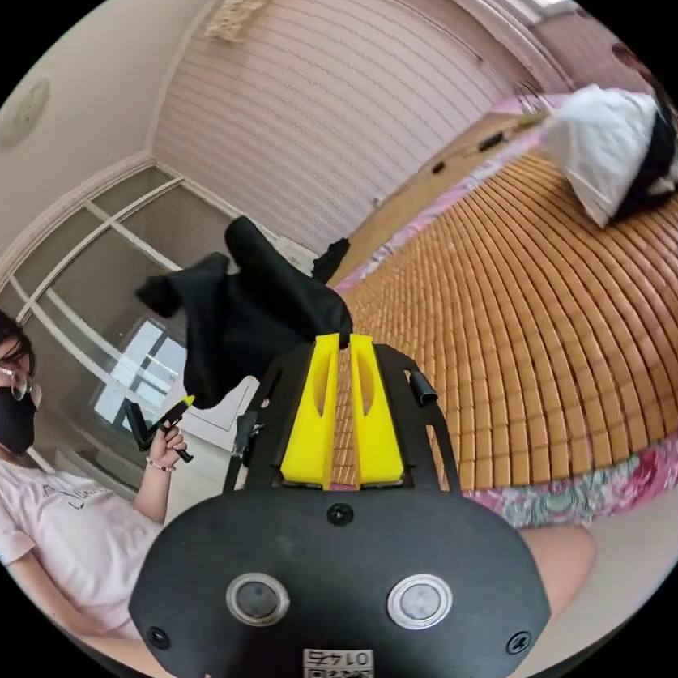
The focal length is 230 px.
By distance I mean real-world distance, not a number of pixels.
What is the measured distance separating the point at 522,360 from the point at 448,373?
146 millimetres

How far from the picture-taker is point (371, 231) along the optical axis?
1.563 meters

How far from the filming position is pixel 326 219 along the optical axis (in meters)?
2.140

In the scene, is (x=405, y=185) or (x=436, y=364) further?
(x=405, y=185)

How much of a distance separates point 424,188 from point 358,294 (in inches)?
32.00

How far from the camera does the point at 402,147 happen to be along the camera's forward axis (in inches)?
57.14

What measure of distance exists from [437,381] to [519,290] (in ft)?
0.806

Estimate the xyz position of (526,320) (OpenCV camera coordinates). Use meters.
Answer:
(0.324, -0.031, 0.318)

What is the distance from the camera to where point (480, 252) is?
19.75 inches

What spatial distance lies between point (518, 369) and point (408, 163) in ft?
6.555

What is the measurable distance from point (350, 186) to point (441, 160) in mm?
911

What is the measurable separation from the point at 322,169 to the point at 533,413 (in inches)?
88.91

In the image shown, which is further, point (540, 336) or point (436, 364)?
point (436, 364)

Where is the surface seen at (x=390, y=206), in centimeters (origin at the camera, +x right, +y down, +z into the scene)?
(38.6, -99.2, 153.4)

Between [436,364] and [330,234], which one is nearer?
[436,364]

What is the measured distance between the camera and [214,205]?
202.3cm

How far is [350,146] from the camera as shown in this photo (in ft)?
5.023

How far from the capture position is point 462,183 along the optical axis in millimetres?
775

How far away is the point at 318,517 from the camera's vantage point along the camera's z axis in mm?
43

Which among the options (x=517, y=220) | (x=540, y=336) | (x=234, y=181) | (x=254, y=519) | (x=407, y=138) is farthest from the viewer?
(x=234, y=181)

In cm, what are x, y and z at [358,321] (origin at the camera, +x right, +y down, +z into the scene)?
(7.6, -7.0, 89.2)

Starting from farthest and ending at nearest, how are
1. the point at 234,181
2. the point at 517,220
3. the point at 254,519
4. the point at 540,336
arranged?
the point at 234,181 → the point at 517,220 → the point at 540,336 → the point at 254,519

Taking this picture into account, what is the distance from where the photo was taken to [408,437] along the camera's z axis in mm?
68
